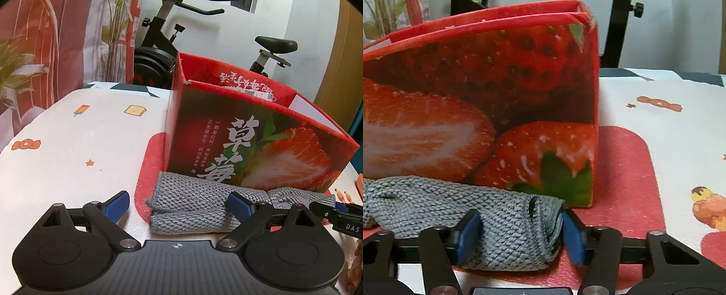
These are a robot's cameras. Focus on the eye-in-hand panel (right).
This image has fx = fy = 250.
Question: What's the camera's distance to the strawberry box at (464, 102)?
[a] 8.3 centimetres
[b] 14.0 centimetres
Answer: b

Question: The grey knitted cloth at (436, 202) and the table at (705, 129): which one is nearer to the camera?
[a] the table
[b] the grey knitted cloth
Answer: b

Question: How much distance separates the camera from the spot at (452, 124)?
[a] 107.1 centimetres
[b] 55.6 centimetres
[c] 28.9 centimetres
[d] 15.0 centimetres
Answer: d

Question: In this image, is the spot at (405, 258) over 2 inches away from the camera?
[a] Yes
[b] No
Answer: a

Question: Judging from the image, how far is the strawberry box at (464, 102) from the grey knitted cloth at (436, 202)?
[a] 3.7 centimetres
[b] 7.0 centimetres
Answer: b

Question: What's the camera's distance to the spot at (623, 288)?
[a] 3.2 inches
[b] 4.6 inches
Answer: b

